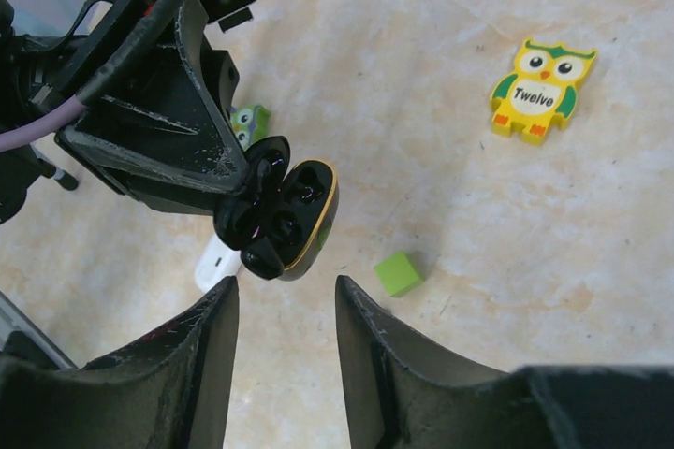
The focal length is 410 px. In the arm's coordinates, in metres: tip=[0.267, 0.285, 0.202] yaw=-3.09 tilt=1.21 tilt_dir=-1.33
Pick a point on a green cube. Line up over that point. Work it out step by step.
Green cube: pixel (401, 280)
Where the gripper would land: (402, 317)
Gap right in the picture ≈ 0.006 m
Gap up in the picture ≈ 0.024 m
Picture right, in the arm's axes = (cos(yaw), sin(yaw)) = (cos(-3.09), sin(-3.09)) = (-0.999, -0.052)
Picture up, in the arm's axes = (-sin(yaw), cos(yaw)) = (0.052, -0.999)
Move = gap right × picture right + gap up × picture up = 0.006 × (-0.999, -0.052) + 0.024 × (0.052, -0.999) = (-0.005, -0.024) m
Goal = tip + move = (0.267, 0.285) + (-0.005, -0.024) = (0.262, 0.261) m
Length of the move = √((-0.005)² + (-0.024)²) = 0.025 m
Lined up before moving (within 0.02 m)? 0.025 ≥ 0.02, so no
